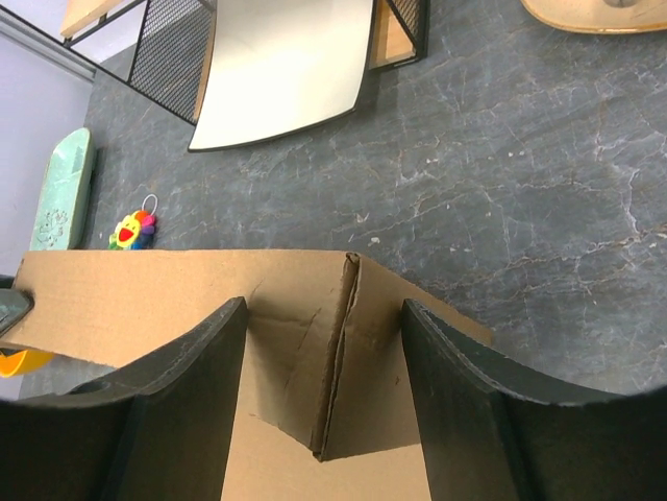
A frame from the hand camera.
Would the flower toy at pixel (136,232) be cut away before the middle if you cropped the photo bit by bit from its right side?
no
Suppose the flower toy at pixel (136,232) gets bumped leftward in the photo. Does that move it toward the centre?
no
